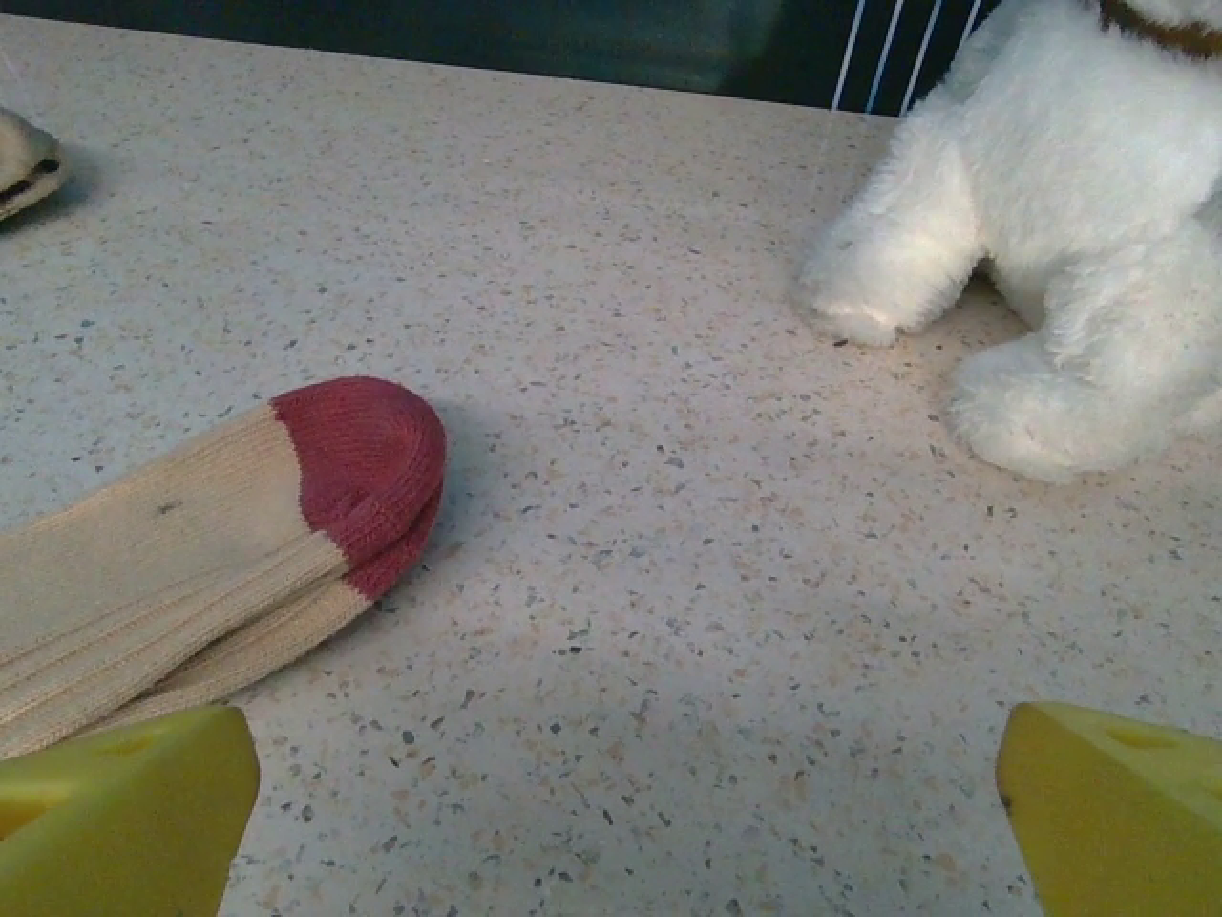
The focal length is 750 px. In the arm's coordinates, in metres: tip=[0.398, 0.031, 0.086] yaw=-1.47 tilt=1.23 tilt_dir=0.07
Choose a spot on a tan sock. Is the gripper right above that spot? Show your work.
Tan sock: pixel (153, 564)
Going straight down, the gripper lands at: (597, 902)
Error right in the picture ≈ -0.116 m
Error up in the picture ≈ 0.075 m
Picture right, in the arm's axes = (cos(yaw), sin(yaw)) = (cos(-1.47), sin(-1.47)) = (0.101, -0.995)
Picture up, in the arm's axes = (-sin(yaw), cos(yaw)) = (0.995, 0.101)
Move = error right * picture right + error up * picture up = -0.116 * (0.101, -0.995) + 0.075 * (0.995, 0.101) = (0.063, 0.123) m
Goal = tip + move = (0.398, 0.031) + (0.063, 0.123) = (0.461, 0.154) m
Length of the move = sqrt(0.063^2 + 0.123^2) = 0.138 m
Lined up (within 0.02 m)? 0.138 >= 0.02, so no
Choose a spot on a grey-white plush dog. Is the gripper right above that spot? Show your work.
Grey-white plush dog: pixel (1070, 211)
Going straight down, the gripper lands at: (597, 902)
Error right in the picture ≈ 0.121 m
Error up in the picture ≈ 0.147 m
Picture right, in the arm's axes = (cos(yaw), sin(yaw)) = (cos(-1.47), sin(-1.47)) = (0.101, -0.995)
Picture up, in the arm's axes = (-sin(yaw), cos(yaw)) = (0.995, 0.101)
Move = error right * picture right + error up * picture up = 0.121 * (0.101, -0.995) + 0.147 * (0.995, 0.101) = (0.158, -0.106) m
Goal = tip + move = (0.398, 0.031) + (0.158, -0.106) = (0.556, -0.075) m
Length of the move = sqrt(0.158^2 + (-0.106)^2) = 0.190 m
Lined up (within 0.02 m)? 0.190 >= 0.02, so no
